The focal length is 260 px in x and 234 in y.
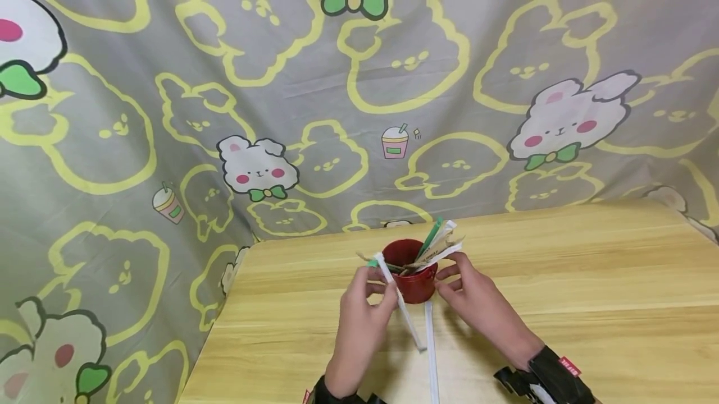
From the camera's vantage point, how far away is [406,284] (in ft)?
1.668

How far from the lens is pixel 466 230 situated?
64.2cm

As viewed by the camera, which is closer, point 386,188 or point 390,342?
point 390,342

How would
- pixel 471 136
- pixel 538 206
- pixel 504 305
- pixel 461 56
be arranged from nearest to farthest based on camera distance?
pixel 504 305 → pixel 461 56 → pixel 471 136 → pixel 538 206

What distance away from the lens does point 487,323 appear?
33.6 centimetres

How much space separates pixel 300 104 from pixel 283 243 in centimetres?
43.0

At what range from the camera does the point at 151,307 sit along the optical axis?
1.529 ft

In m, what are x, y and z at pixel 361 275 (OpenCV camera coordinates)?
(0.012, 0.118, 0.374)

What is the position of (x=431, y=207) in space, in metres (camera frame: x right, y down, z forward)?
(0.194, 0.017, 0.649)

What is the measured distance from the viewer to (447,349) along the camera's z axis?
1.469 feet

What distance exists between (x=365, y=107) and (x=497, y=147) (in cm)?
27.6

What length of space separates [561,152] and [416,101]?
1.055 ft

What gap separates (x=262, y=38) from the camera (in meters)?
0.416

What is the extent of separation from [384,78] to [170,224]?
0.495 m

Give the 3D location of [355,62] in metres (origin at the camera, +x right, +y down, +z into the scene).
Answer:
(0.003, -0.258, 0.441)

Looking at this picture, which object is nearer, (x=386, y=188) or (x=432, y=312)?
(x=432, y=312)

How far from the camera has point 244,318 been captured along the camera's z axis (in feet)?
1.924

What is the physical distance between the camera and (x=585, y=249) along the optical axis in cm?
52.5

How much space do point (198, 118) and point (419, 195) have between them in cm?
50.2

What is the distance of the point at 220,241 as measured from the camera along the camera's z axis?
2.148 ft

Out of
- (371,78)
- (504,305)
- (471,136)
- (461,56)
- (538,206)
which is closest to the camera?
(504,305)

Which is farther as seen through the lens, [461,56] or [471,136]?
[471,136]

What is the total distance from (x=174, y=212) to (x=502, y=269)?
25.84 inches
